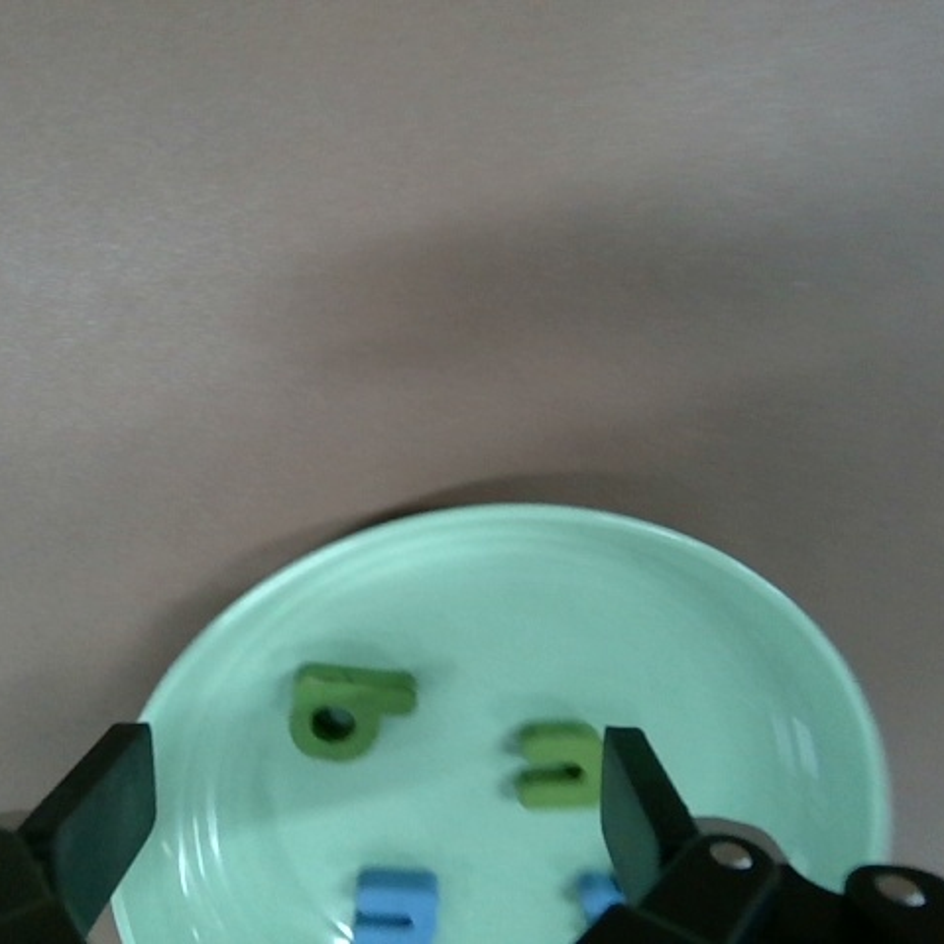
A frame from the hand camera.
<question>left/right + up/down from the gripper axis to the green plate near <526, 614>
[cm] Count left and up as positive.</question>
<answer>(-3.7, 2.3)</answer>
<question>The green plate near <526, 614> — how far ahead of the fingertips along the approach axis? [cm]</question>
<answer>4.0</answer>
